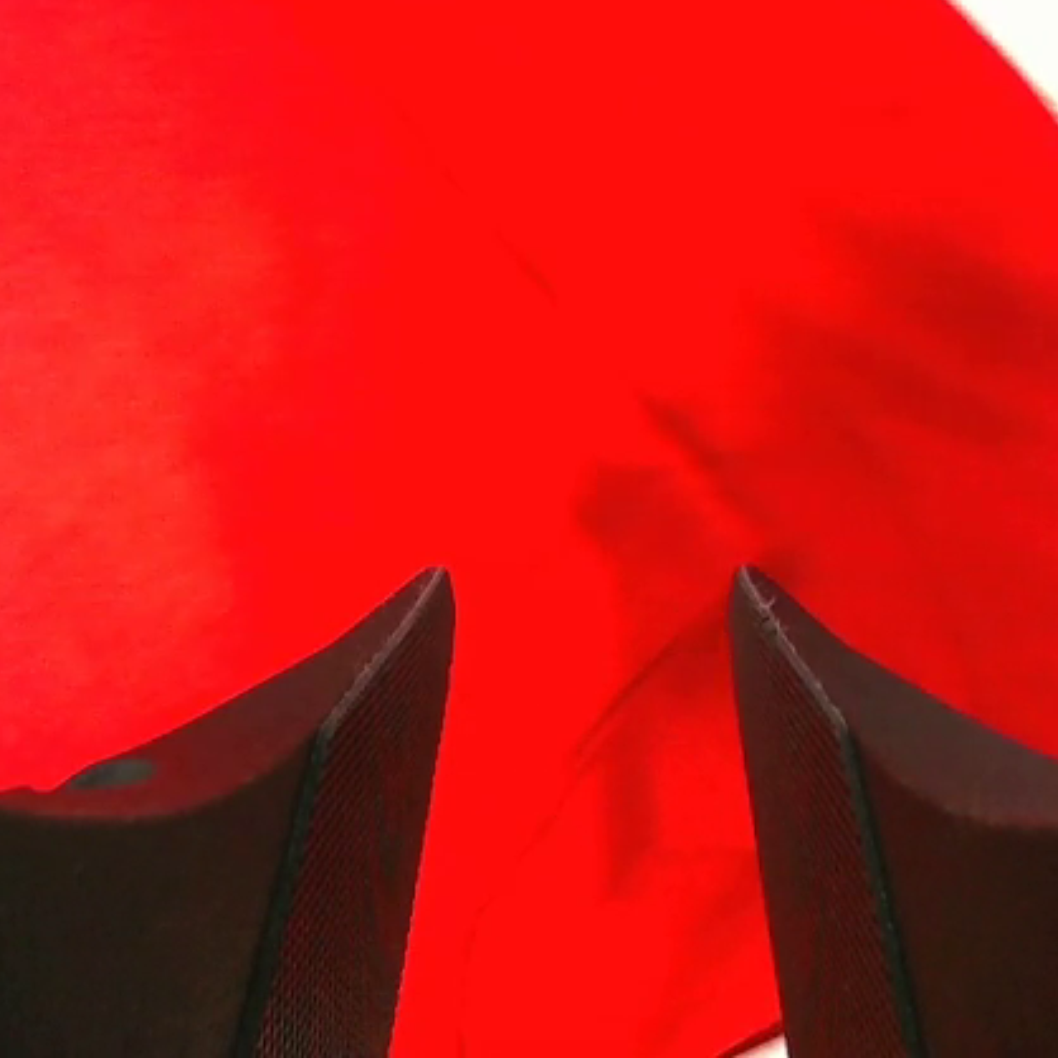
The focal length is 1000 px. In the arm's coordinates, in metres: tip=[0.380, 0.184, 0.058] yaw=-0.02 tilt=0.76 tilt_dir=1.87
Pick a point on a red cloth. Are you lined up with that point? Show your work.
Red cloth: at (297, 224)
Spot straight below the gripper: (651, 531)
Offset right in the image ≈ -0.072 m
Offset up in the image ≈ 0.058 m
Image right, in the arm's axes = (cos(yaw), sin(yaw)) = (cos(-0.02), sin(-0.02)) = (1.000, -0.020)
Image up, in the arm's axes = (-sin(yaw), cos(yaw)) = (0.020, 1.000)
Move = offset right × image right + offset up × image up = -0.072 × (1.000, -0.020) + 0.058 × (0.020, 1.000) = (-0.071, 0.059) m
New position = tip + move = (0.380, 0.184) + (-0.071, 0.059) = (0.309, 0.243) m
Distance to move = √((-0.071)² + 0.059²) = 0.092 m
Lined up (within 0.02 m)? 0.092 ≥ 0.02, so no
